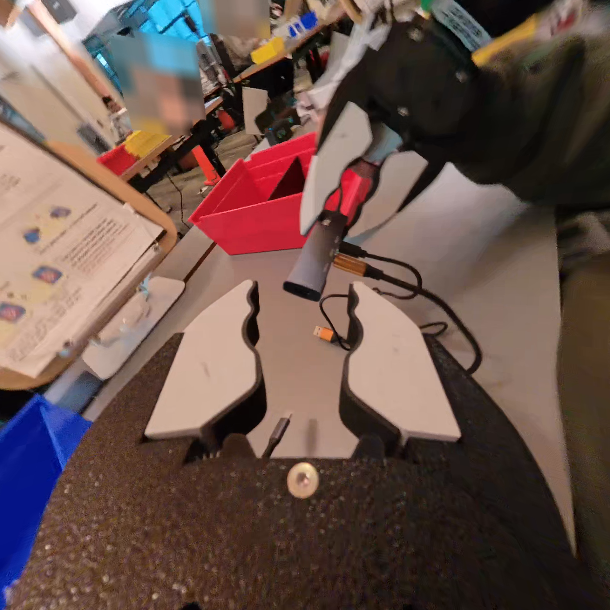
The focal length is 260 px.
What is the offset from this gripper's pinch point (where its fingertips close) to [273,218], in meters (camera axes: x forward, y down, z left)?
(0.254, -0.124, 0.049)

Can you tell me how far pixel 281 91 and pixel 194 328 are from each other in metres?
3.954

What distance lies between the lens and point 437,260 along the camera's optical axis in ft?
1.028

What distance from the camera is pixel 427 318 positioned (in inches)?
10.78

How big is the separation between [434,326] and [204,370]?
0.823 ft

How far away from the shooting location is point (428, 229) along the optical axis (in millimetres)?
350

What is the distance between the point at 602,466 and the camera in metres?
0.153

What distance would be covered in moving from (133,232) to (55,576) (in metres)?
0.501

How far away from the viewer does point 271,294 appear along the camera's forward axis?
0.408 metres

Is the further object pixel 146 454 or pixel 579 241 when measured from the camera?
pixel 579 241

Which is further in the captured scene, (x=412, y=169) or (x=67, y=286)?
(x=67, y=286)

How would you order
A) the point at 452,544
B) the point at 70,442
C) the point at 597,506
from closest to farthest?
the point at 452,544, the point at 597,506, the point at 70,442

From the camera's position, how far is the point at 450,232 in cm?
33.1

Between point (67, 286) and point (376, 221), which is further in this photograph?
point (67, 286)

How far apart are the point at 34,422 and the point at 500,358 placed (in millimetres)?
516

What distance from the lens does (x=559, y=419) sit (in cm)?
18.5

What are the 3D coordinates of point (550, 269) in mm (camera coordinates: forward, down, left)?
(251, -35, -241)

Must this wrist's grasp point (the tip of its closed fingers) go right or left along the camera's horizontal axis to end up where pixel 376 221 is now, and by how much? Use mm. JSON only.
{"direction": "right", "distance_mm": 55}

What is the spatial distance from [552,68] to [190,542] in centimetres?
32.5

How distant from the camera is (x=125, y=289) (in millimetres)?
406

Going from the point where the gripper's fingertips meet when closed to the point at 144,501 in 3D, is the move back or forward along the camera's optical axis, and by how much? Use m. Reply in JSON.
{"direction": "back", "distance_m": 0.097}

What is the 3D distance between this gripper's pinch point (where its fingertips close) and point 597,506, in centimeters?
21.5

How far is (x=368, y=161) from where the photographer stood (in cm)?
22.1

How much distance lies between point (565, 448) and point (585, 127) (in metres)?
0.240

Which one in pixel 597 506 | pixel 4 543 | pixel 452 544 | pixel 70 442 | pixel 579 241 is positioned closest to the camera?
pixel 452 544

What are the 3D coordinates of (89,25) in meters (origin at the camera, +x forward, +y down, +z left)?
(4.764, -5.195, 4.012)

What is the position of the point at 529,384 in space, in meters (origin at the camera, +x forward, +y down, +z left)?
(0.204, 0.063, -0.179)
